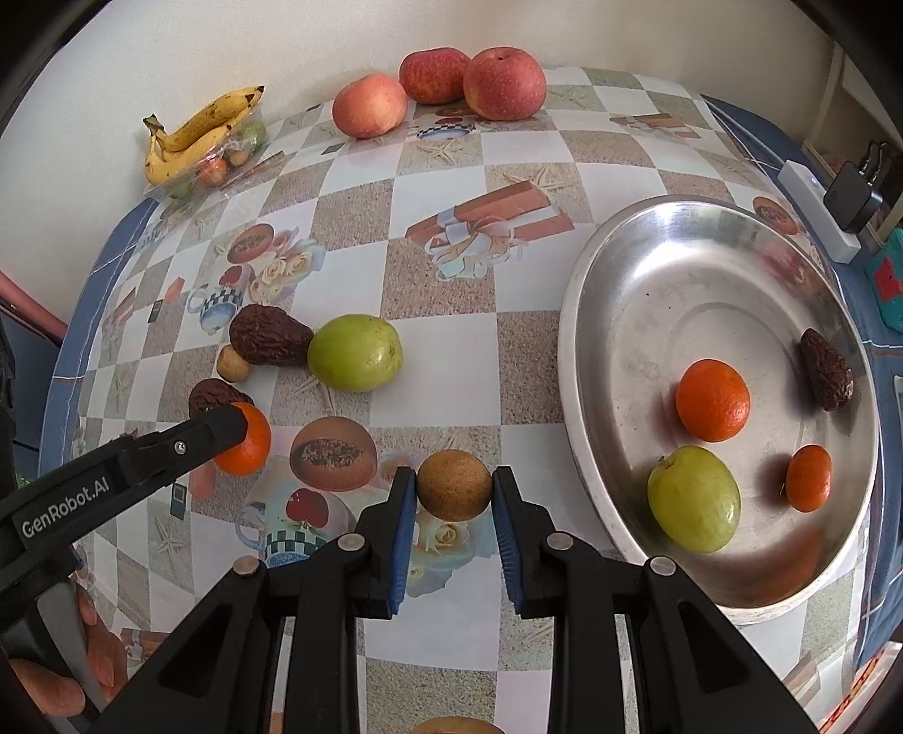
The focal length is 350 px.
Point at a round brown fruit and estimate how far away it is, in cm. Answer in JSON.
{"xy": [455, 484], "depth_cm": 10.9}
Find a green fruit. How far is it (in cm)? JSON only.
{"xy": [693, 498], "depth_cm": 10.5}
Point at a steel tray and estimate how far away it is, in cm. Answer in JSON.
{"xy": [649, 271], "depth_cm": 16.9}
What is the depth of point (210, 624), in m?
0.046
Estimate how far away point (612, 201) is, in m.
0.187
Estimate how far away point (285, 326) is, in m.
0.178
